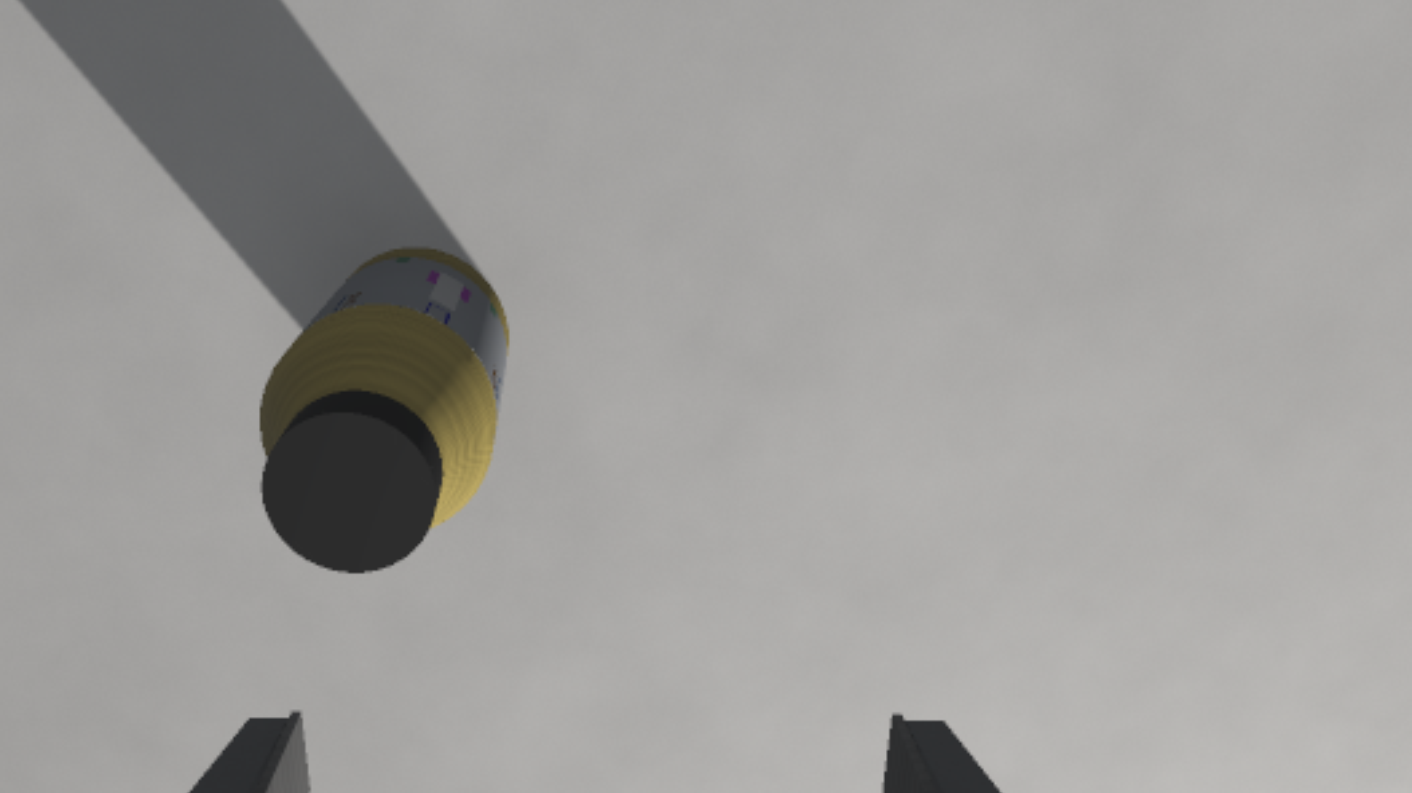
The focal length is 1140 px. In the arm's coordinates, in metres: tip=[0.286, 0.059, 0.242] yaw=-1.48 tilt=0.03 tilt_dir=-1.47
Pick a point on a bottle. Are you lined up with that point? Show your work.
Bottle: at (384, 411)
Going straight down, the gripper lands at: (575, 377)
Error right in the picture ≈ -0.035 m
Error up in the picture ≈ 0.024 m (measured parallel to the ground, though from here the point appears below the landing spot)
Picture right, in the arm's axes = (cos(yaw), sin(yaw)) = (cos(-1.48), sin(-1.48)) = (0.091, -0.996)
Picture up, in the arm's axes = (-sin(yaw), cos(yaw)) = (0.996, 0.091)
Move = error right × picture right + error up × picture up = -0.035 × (0.091, -0.996) + 0.024 × (0.996, 0.091) = (0.021, 0.037) m
Target = tip + move = (0.286, 0.059) + (0.021, 0.037) = (0.307, 0.096) m
Length of the move = √(0.021² + 0.037²) = 0.043 m
Lined up (within 0.02 m)? 0.043 ≥ 0.02, so no
